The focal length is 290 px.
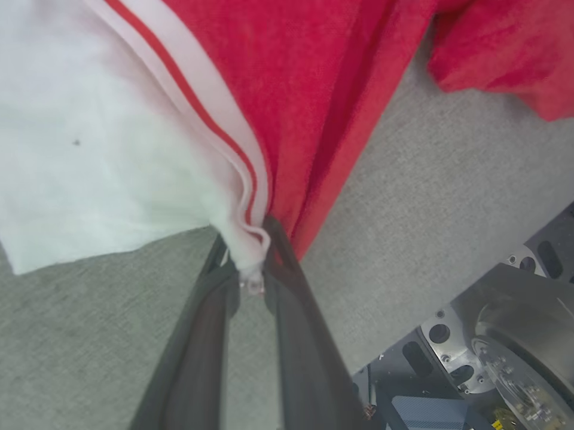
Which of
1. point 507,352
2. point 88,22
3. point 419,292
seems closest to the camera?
point 88,22

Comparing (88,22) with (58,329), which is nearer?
(88,22)

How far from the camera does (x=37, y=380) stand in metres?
0.12

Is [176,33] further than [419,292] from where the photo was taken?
No

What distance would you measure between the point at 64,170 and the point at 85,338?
0.233 ft

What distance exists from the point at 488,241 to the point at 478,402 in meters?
0.36

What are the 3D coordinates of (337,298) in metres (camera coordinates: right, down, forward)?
(0.023, 0.038, 0.135)

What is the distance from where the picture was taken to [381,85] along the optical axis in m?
0.11

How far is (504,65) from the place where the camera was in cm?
11.7

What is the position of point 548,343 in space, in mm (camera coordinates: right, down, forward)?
(230, 113, 264)

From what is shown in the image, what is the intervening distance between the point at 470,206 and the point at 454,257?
0.080 ft

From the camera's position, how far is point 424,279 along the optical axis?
0.14m

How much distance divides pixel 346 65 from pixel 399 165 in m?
0.05

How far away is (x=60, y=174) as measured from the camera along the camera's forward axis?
97mm

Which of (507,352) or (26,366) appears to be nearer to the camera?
(26,366)

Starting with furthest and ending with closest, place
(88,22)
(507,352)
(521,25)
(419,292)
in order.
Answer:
(507,352), (419,292), (521,25), (88,22)

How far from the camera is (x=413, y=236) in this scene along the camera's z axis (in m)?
0.14

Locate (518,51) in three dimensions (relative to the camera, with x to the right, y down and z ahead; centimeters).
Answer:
(9.1, -6.4, 11.4)

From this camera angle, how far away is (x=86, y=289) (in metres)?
0.11

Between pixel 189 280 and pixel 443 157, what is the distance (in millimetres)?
120

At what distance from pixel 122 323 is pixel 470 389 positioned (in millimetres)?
437

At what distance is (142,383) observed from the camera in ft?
0.41

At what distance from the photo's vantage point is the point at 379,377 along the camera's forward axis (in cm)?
36.4
